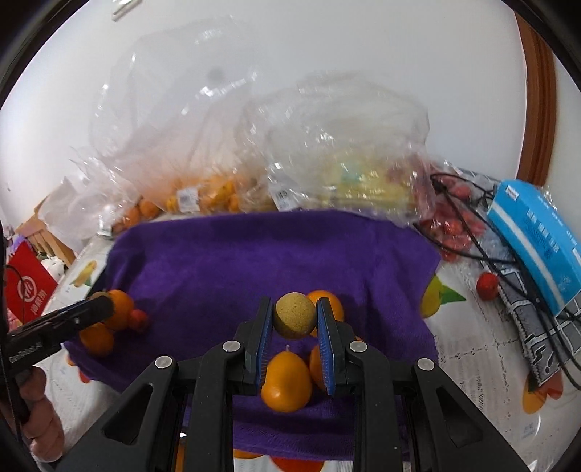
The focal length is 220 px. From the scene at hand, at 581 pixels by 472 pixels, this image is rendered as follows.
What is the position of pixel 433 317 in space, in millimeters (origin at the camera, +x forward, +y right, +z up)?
(156, 117, -59)

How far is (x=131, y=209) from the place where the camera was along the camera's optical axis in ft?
1.085

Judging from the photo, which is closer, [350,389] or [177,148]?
[350,389]

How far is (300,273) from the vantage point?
212mm

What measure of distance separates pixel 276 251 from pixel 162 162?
0.618 ft

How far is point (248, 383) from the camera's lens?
63 millimetres

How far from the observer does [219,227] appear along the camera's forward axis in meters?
0.249

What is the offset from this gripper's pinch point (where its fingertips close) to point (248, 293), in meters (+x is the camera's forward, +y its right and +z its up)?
(0.072, -0.044, -0.007)

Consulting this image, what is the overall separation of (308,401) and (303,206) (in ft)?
0.633

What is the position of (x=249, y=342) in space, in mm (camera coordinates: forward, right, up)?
(79, -17, -37)

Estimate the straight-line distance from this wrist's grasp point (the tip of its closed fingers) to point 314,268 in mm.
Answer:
87

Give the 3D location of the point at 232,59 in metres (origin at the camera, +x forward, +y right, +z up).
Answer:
(0.175, -0.068, 0.208)

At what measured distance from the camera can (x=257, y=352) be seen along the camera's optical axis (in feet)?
0.241

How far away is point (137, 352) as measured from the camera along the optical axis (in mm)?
158

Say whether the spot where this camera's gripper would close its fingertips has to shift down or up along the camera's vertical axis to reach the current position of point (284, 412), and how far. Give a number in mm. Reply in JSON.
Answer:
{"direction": "down", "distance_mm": 63}

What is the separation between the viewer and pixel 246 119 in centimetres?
20.2

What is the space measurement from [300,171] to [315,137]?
1.73 inches

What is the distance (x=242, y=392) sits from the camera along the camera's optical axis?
64 mm

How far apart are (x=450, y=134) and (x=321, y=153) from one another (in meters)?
0.289

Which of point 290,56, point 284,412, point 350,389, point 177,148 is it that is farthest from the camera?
point 290,56

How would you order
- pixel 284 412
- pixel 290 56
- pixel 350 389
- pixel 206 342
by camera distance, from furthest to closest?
1. pixel 290 56
2. pixel 206 342
3. pixel 284 412
4. pixel 350 389

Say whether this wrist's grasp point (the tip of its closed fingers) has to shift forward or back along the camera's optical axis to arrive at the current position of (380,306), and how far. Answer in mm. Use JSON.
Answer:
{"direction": "forward", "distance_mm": 23}

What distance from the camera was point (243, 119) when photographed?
0.667ft

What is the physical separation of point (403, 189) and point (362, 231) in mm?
57

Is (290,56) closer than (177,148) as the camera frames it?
No

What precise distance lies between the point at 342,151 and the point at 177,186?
0.258 m

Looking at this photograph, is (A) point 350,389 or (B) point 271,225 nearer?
(A) point 350,389
